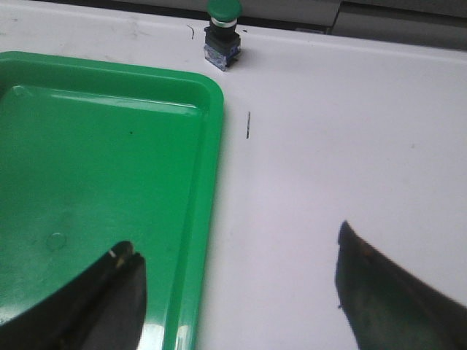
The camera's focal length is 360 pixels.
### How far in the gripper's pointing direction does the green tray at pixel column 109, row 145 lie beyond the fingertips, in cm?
The green tray at pixel column 109, row 145: 25.6 cm.

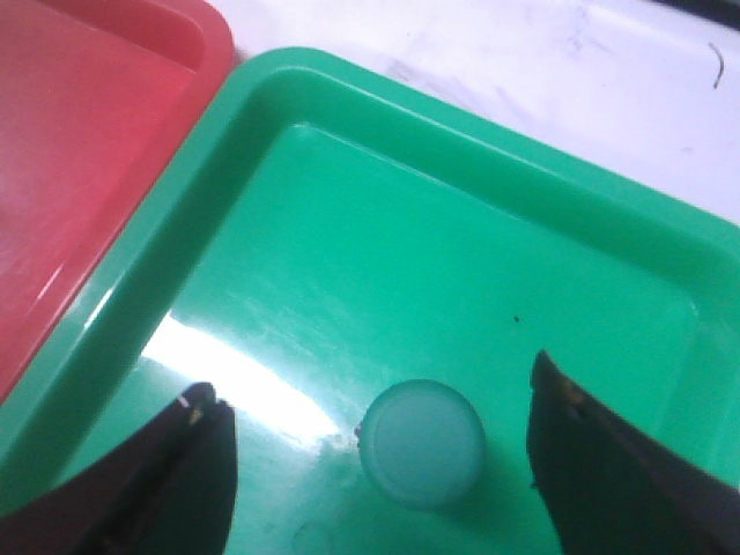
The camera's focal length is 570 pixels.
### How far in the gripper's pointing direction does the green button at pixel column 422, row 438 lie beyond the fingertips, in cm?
The green button at pixel column 422, row 438: 4.3 cm.

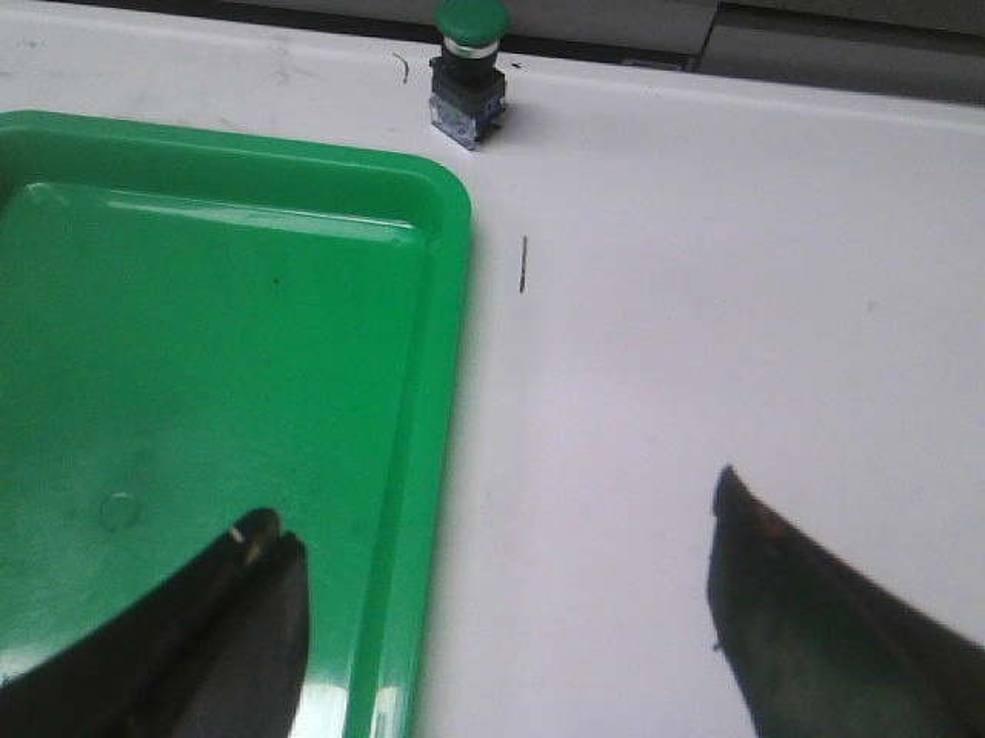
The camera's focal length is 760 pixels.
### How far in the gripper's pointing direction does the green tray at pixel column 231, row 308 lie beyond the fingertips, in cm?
The green tray at pixel column 231, row 308: 25.6 cm.

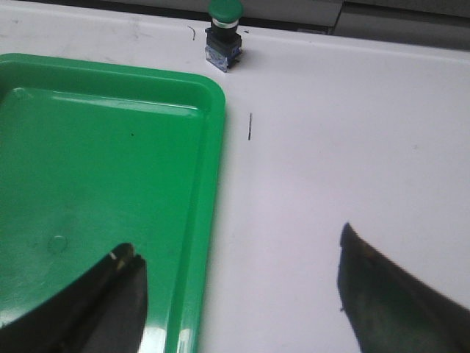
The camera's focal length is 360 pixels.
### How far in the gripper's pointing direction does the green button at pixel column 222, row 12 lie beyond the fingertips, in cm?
The green button at pixel column 222, row 12: 32.1 cm.

